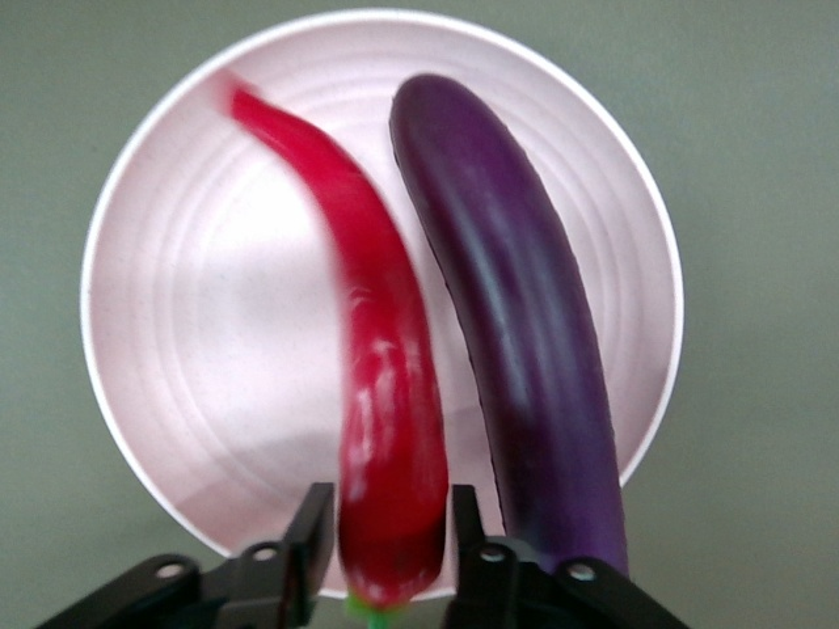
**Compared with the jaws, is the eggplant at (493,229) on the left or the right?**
Right

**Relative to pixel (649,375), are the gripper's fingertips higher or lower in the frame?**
Lower

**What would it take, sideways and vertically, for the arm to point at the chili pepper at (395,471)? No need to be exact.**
Right: 0 centimeters; up: 2 centimeters

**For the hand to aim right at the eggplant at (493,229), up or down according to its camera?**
Up

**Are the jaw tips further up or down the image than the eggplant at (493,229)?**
Down

